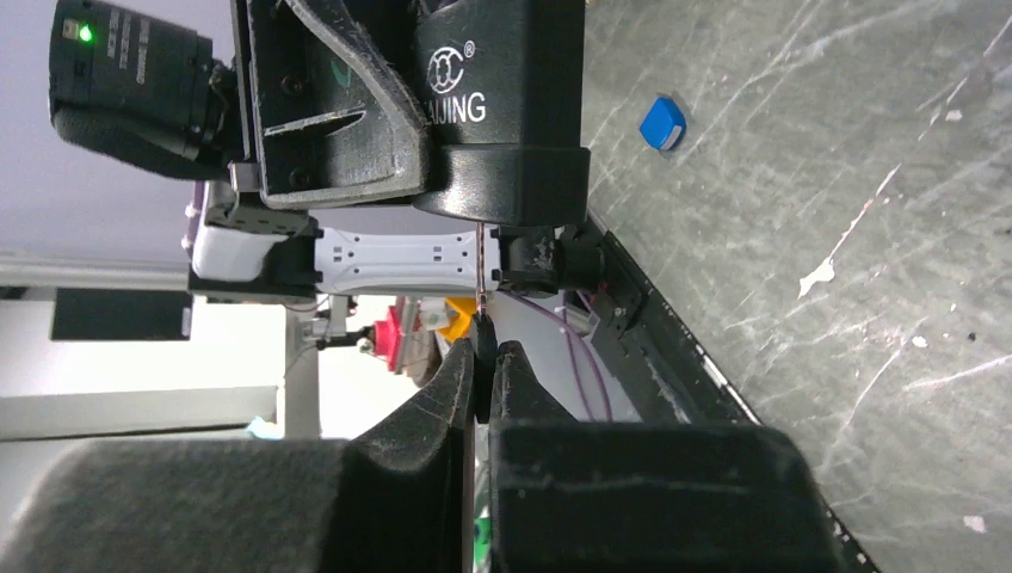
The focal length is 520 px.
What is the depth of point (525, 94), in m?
0.107
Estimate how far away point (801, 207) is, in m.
0.410
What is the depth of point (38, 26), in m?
0.567
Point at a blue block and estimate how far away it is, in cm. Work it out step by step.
Location: (662, 128)
Edges: (648, 113), (681, 137)
Apparent span = √((681 − 648)² + (137 − 113)²) = 41 px
True span ≈ 4.5 cm
Depth = focal length × true span / apparent span = 520 × 4.5 / 41 = 57.1 cm
